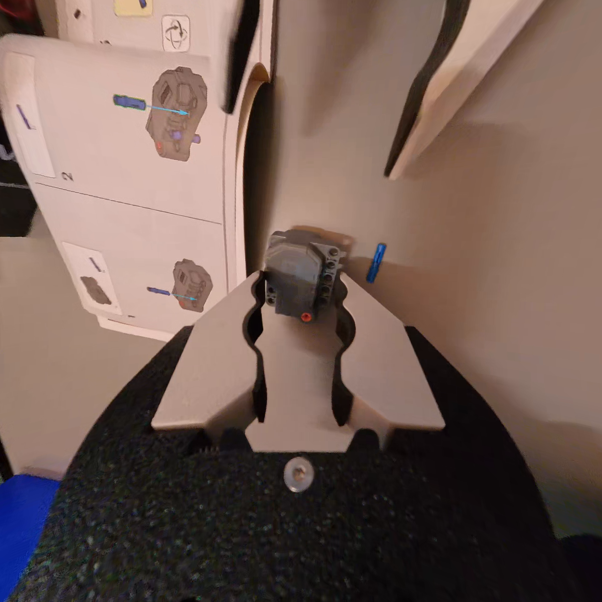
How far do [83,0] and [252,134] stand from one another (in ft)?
0.379

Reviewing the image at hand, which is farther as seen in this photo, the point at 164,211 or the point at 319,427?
the point at 319,427

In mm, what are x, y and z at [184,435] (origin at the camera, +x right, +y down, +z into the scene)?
(-28, 32, 61)

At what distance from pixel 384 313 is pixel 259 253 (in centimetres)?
9.9

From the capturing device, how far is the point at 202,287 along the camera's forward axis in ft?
0.546

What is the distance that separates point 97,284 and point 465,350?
0.259 metres

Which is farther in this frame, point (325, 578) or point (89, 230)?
point (89, 230)

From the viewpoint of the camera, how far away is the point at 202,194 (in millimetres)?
132

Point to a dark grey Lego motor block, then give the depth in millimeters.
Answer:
(293, 277), 136 millimeters

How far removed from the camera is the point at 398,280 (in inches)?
6.33

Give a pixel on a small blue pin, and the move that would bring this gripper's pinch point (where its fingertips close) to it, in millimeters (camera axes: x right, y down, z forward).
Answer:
[376,262], offset (46, -9, 3)

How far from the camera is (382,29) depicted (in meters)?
0.126

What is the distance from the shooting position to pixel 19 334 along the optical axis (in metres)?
0.224

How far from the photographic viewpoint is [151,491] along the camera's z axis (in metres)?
0.048

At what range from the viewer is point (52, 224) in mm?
159

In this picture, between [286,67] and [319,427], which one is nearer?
[286,67]

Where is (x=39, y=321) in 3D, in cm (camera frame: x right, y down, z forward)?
(-22.4, 1.8, 21.6)

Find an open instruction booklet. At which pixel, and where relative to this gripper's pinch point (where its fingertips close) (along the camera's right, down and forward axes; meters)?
(114, 202), offset (-0.106, -0.041, -0.010)

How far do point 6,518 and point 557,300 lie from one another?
1.578 feet

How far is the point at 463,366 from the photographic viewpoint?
17.0 centimetres

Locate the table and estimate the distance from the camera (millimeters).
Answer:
[504,309], 156 millimeters
